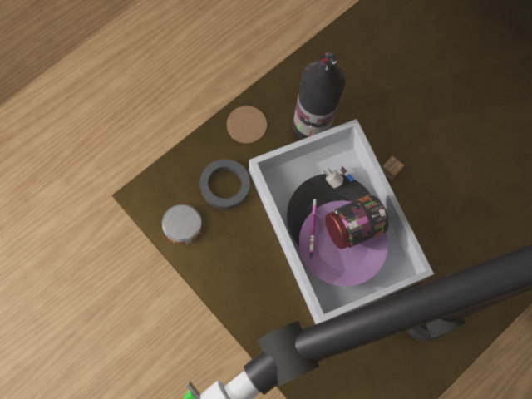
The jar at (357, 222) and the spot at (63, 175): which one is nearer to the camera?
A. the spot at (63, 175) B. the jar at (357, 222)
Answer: B. the jar at (357, 222)
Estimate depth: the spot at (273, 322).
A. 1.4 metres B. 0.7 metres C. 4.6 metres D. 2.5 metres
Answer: A. 1.4 metres
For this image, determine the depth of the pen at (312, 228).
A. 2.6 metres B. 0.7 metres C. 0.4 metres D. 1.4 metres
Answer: D. 1.4 metres
